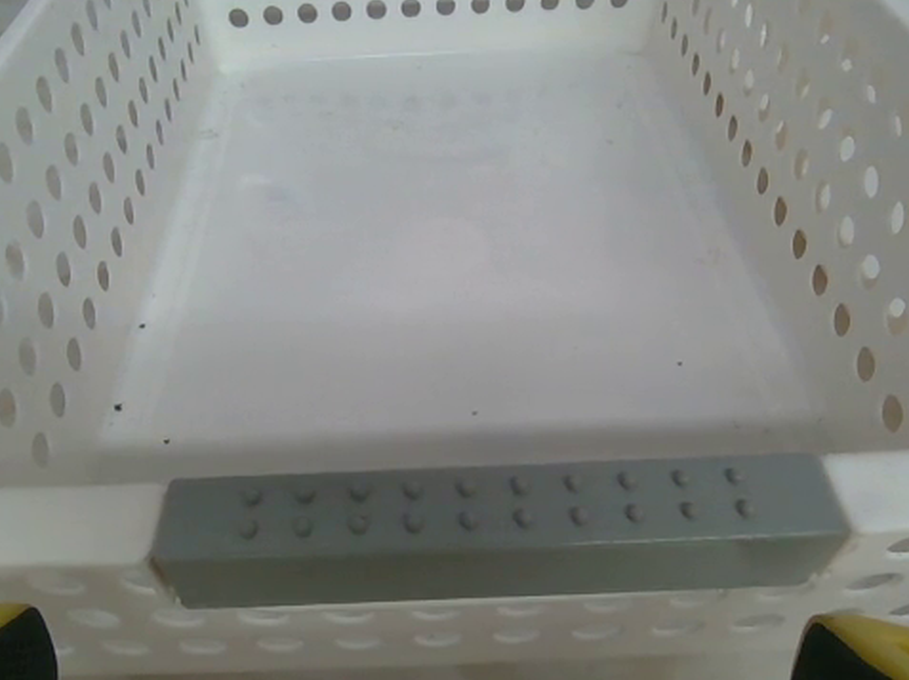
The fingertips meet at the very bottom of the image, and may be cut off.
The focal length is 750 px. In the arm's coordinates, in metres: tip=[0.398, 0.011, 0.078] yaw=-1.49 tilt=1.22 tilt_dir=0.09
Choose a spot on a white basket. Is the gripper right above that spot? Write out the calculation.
White basket: at (450, 204)
Spot straight below the gripper: (420, 647)
Offset right in the picture ≈ 0.009 m
Offset up in the picture ≈ 0.180 m
Picture right, in the arm's axes = (cos(yaw), sin(yaw)) = (cos(-1.49), sin(-1.49)) = (0.081, -0.997)
Picture up, in the arm's axes = (-sin(yaw), cos(yaw)) = (0.997, 0.081)
Move = offset right × picture right + offset up × picture up = 0.009 × (0.081, -0.997) + 0.180 × (0.997, 0.081) = (0.180, 0.006) m
New position = tip + move = (0.398, 0.011) + (0.180, 0.006) = (0.578, 0.017) m
Distance to move = √(0.180² + 0.006²) = 0.180 m
Lined up (within 0.02 m)? 0.180 ≥ 0.02, so no
